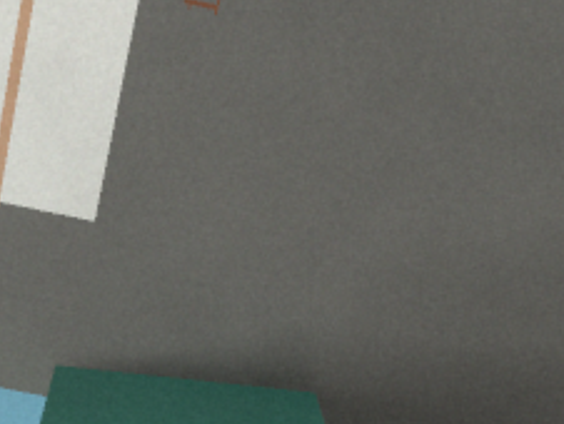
In this picture, how far from the camera is the spot at x=235, y=123? Answer in inches.
about 7.3 inches
Could you estimate how far the box at x=200, y=185 is from the camera? Answer in inches.
about 7.3 inches
So how far away from us is the spot at x=455, y=318 in this picture? Answer in inches.
about 7.7 inches
please estimate depth for the spot at x=46, y=305
Answer in inches.
about 7.4 inches
For this image, determine the depth of the spot at x=360, y=88. Answer in inches.
about 7.3 inches
